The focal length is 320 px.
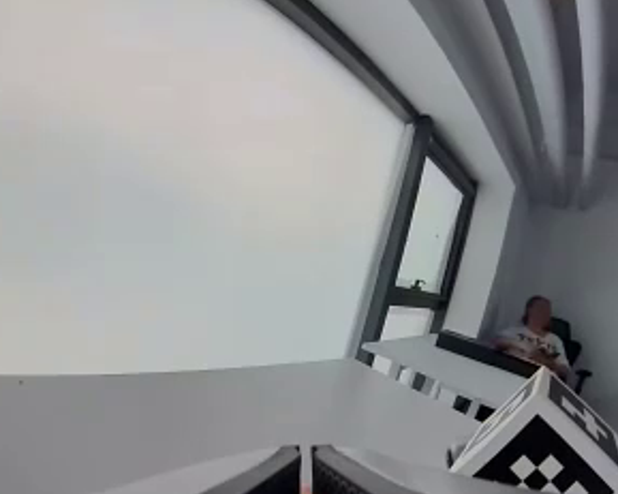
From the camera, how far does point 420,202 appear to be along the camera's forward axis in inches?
62.81

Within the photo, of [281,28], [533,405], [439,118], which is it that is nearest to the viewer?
[533,405]

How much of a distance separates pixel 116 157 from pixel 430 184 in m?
1.457

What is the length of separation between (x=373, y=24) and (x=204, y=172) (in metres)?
0.683

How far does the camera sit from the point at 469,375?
3.109 ft

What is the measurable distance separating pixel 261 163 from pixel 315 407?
27.50 inches

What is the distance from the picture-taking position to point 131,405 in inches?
14.03

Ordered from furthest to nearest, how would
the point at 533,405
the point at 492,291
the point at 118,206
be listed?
the point at 492,291
the point at 118,206
the point at 533,405

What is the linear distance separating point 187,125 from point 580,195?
2.660 m

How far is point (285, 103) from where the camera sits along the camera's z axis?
957 millimetres

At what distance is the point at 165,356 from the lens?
812 millimetres

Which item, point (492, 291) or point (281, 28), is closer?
point (281, 28)

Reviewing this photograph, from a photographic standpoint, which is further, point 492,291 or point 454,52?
point 492,291

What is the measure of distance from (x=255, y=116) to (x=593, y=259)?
8.871 ft

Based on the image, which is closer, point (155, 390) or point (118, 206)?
point (155, 390)

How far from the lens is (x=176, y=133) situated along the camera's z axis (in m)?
0.749

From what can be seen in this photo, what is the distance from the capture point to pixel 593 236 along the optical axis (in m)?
2.097

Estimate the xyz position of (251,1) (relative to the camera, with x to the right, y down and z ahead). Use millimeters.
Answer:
(-159, -694, 802)

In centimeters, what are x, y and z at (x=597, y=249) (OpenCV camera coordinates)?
(228.2, -4.7, 206.3)

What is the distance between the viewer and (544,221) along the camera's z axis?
7.721 ft

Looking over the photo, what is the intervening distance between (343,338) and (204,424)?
108.8cm

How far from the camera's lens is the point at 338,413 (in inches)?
18.79

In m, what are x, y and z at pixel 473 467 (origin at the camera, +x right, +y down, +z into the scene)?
(0.076, 0.098, 0.116)
